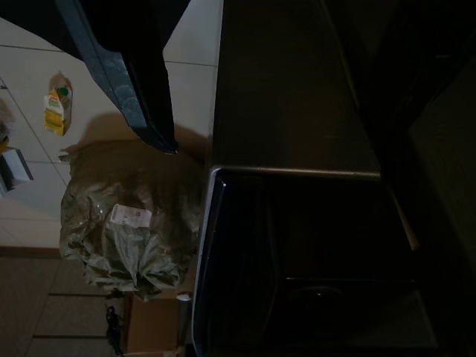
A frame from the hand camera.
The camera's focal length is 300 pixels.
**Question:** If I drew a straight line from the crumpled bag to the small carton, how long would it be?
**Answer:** I'd say 43.7 centimetres.

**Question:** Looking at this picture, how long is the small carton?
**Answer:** I'd say 20.9 centimetres.

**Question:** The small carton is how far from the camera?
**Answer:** 96.5 centimetres from the camera.

